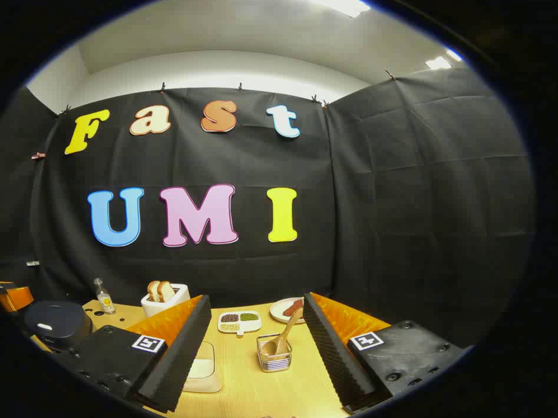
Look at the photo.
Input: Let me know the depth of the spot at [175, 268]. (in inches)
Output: Roughly 30.0 inches.
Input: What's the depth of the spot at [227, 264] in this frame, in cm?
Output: Roughly 86.6 centimetres.
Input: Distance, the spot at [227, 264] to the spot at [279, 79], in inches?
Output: Roughly 64.0 inches.
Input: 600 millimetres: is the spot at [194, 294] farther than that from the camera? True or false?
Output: True.
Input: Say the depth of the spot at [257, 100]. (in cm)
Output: Roughly 107.9 centimetres.
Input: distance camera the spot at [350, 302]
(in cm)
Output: Roughly 95.1 centimetres.
